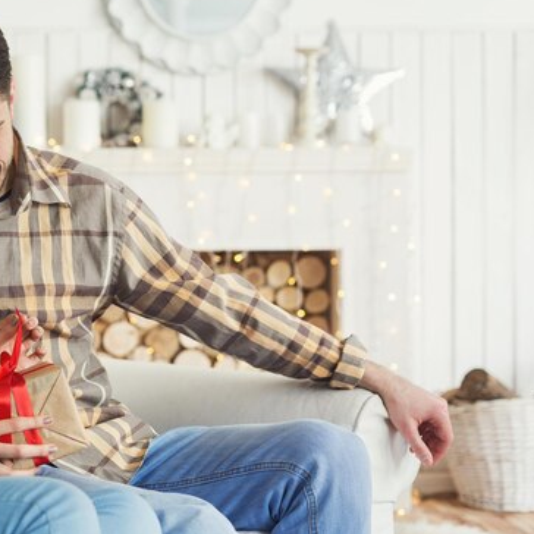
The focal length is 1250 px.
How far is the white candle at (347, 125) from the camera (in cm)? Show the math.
Opposite edges: (352, 106), (352, 144)
Real span ≈ 11.9 cm
Span in pixels = 144 - 106 = 38 px
Distance from the camera = focal length * real span / span in pixels = 1250 * 11.9 / 38 = 391.4 cm
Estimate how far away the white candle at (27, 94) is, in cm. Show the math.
Opposite edges: (28, 52), (30, 145)
Real span ≈ 29.0 cm
Span in pixels = sqrt((30 - 28)^2 + (145 - 52)^2) = 93 px
Distance from the camera = focal length * real span / span in pixels = 1250 * 29.0 / 93 = 389.8 cm
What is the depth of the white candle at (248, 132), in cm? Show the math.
Opposite edges: (251, 110), (249, 148)
Real span ≈ 12.1 cm
Span in pixels = sqrt((251 - 249)^2 + (148 - 110)^2) = 38 px
Distance from the camera = focal length * real span / span in pixels = 1250 * 12.1 / 38 = 398.0 cm
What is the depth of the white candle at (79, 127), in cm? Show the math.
Opposite edges: (81, 97), (82, 152)
Real span ≈ 16.9 cm
Span in pixels = sqrt((82 - 81)^2 + (152 - 97)^2) = 55 px
Distance from the camera = focal length * real span / span in pixels = 1250 * 16.9 / 55 = 384.1 cm
